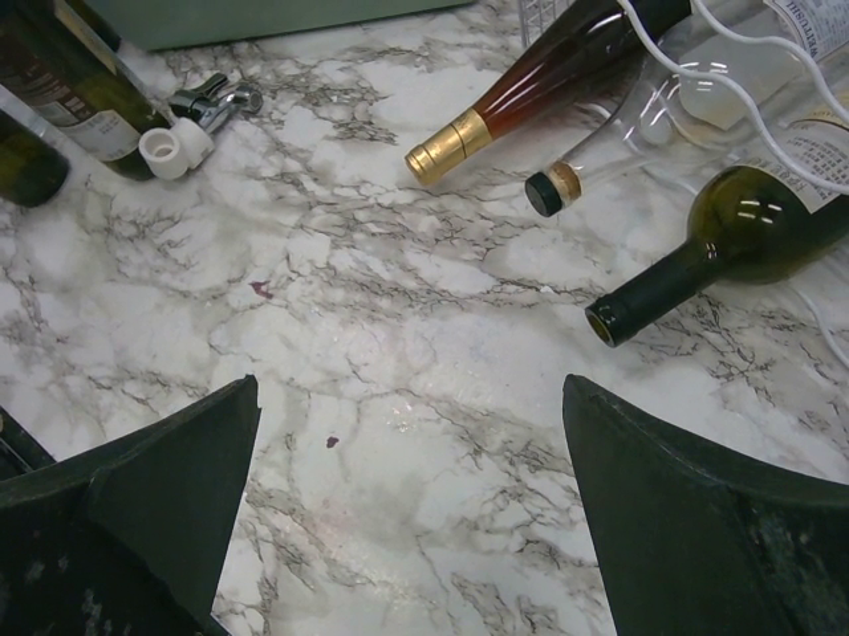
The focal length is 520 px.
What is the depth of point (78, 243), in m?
0.510
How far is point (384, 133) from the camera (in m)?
0.461
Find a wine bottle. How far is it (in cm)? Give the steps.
Location: (69, 78)
Edges: (50, 121), (107, 49)
Size in pixels = sqrt((107 - 50)**2 + (121 - 49)**2) = 92 px
Real size ~ 7.6 cm
Distance from the camera = focal length * real size / size in pixels = 520 * 7.6 / 92 = 43.0 cm
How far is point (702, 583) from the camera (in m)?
0.072
